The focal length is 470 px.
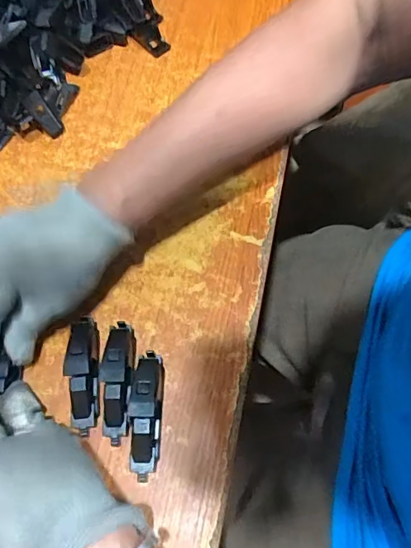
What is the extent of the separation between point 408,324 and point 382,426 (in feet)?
0.27

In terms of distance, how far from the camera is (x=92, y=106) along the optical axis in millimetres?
434

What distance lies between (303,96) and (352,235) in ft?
0.79

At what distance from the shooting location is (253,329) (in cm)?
33.8

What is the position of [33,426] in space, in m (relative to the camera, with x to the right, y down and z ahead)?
(-0.106, 0.094, 0.285)

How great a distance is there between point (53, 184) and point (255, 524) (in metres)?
0.32

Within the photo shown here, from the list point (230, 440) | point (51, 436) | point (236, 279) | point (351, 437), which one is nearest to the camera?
point (51, 436)

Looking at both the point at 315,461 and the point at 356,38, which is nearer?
the point at 356,38

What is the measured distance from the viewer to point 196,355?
0.33m

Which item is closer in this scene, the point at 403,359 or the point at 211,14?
the point at 403,359

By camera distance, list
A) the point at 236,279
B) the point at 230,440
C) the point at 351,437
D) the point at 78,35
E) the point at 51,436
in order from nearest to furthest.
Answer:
the point at 51,436
the point at 230,440
the point at 236,279
the point at 351,437
the point at 78,35

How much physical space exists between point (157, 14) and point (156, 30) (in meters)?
0.02

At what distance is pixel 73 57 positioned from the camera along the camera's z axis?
0.44 meters

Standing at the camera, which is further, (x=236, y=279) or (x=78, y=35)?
(x=78, y=35)

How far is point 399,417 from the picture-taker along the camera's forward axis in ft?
1.14

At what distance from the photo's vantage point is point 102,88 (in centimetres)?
44.2

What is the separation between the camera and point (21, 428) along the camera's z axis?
11.21 inches

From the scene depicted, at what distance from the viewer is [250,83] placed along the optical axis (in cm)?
30.5

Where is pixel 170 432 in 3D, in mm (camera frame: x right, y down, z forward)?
(-23, 107, 311)

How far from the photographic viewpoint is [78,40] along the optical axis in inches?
17.24

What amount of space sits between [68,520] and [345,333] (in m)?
0.31

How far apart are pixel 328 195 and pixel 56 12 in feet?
1.15

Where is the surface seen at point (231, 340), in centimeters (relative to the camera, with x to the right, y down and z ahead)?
(1.8, 4.7, 33.4)
